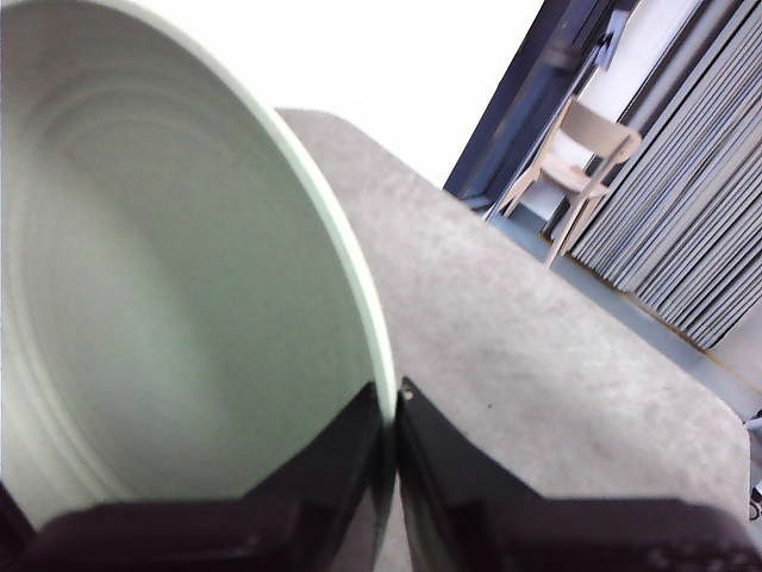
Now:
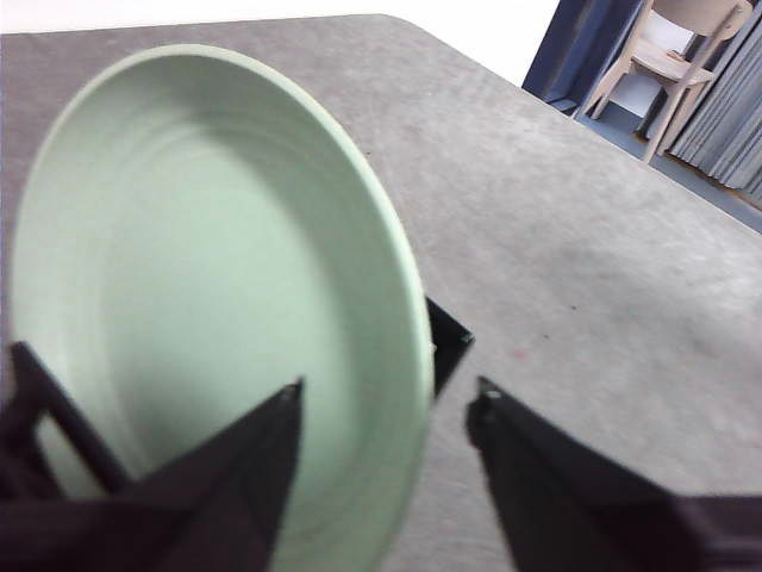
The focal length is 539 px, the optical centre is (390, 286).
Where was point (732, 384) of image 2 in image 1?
[627, 486]
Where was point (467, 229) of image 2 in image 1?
[396, 323]
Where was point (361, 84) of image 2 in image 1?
hidden
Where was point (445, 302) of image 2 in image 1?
hidden
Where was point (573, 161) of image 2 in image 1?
[491, 265]
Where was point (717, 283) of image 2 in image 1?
[613, 387]
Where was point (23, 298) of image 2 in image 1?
out of view
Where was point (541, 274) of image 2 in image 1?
[461, 372]
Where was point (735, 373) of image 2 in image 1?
[628, 475]
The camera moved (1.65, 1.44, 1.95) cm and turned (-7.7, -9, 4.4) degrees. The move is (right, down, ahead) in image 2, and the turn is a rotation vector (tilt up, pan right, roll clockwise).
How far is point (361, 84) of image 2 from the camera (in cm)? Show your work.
In image 1: hidden, so can't triangulate
Estimated depth ~ 65.3 cm
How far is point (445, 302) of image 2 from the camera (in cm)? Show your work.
In image 1: hidden, so can't triangulate
Estimated depth ~ 41.3 cm
